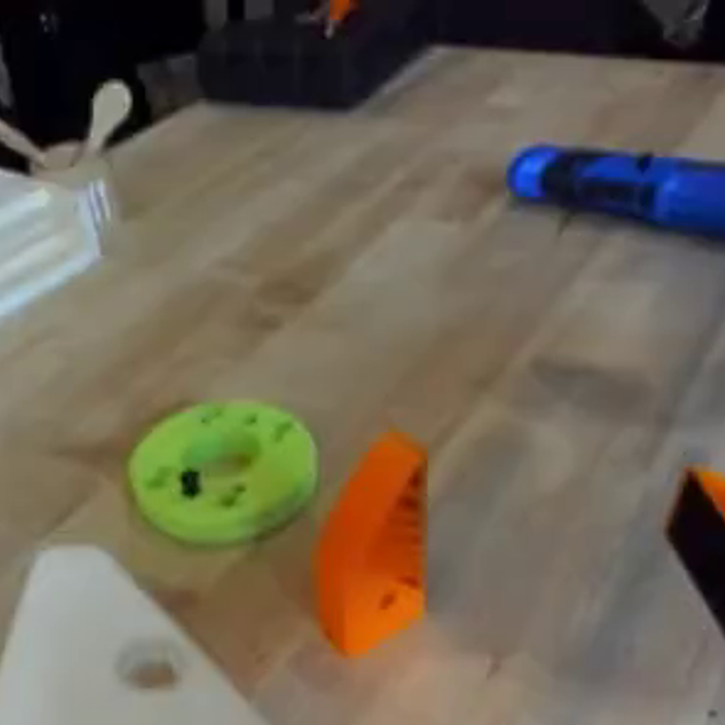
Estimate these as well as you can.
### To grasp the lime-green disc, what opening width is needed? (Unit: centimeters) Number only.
9

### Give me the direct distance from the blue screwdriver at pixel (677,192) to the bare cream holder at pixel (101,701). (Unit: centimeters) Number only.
58

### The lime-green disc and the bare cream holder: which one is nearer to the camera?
bare cream holder

